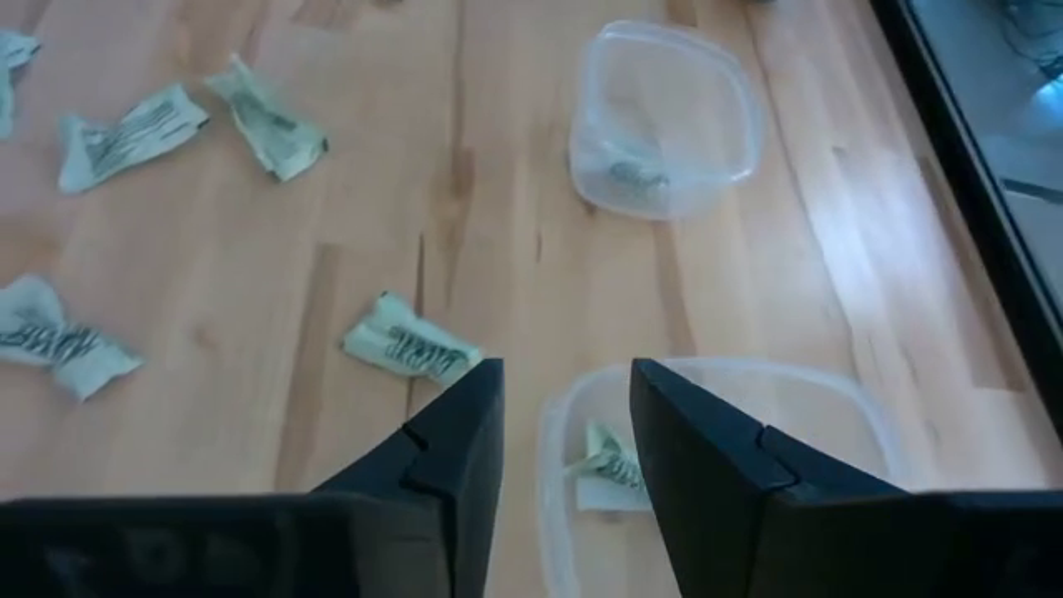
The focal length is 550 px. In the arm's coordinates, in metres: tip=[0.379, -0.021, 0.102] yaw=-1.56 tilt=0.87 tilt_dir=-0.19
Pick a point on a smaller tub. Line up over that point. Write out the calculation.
Smaller tub: pixel (665, 117)
Going straight down, the gripper lands at: (487, 480)
Error right in the picture ≈ 0.097 m
Error up in the picture ≈ 0.211 m
Picture right, in the arm's axes = (cos(yaw), sin(yaw)) = (cos(-1.56), sin(-1.56)) = (0.011, -1.000)
Picture up, in the arm's axes = (-sin(yaw), cos(yaw)) = (1.000, 0.011)
Move = error right · picture right + error up · picture up = 0.097 · (0.011, -1.000) + 0.211 · (1.000, 0.011) = (0.212, -0.095) m
Target = tip + move = (0.379, -0.021) + (0.212, -0.095) = (0.591, -0.116) m
Length of the move = √(0.212² + (-0.095)²) = 0.232 m
Lined up to begin with (within 0.02 m)? 0.232 ≥ 0.02, so no
